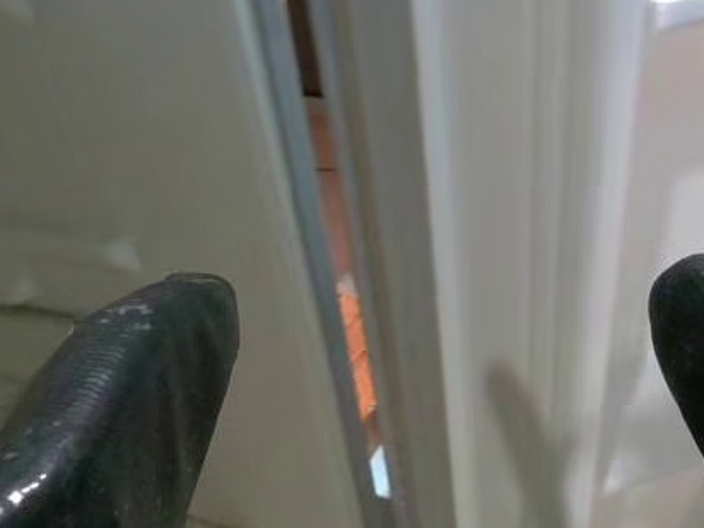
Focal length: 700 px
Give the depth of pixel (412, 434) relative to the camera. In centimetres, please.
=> It's 33.9 cm away.
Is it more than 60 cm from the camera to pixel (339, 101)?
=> Nope.
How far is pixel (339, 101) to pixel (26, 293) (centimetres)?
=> Around 21.6 cm, point to point.
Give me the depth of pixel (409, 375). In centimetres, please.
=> Looks like 31.6 cm.
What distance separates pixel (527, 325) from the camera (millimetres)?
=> It's about 234 mm away.
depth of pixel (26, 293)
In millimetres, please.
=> Approximately 368 mm.
